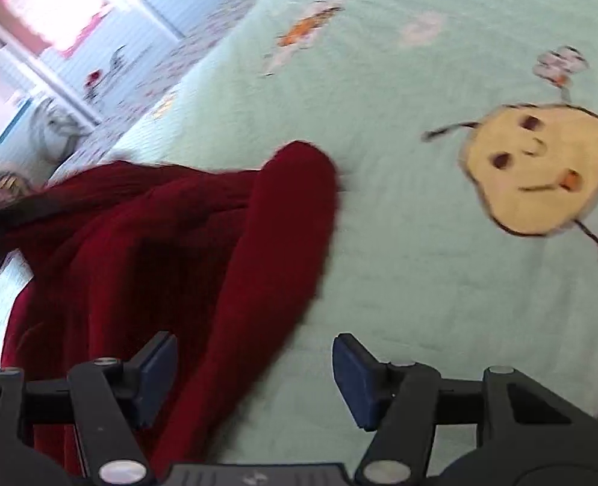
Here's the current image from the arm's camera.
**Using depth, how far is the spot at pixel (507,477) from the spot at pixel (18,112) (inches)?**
112.6 inches

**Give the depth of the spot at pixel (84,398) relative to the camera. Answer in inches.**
2.9 inches

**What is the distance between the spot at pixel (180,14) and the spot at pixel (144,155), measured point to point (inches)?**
72.2 inches

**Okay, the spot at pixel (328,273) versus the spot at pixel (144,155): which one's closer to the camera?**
the spot at pixel (328,273)

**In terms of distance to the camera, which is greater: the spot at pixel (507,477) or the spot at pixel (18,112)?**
the spot at pixel (18,112)

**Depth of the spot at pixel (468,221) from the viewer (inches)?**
7.2 inches

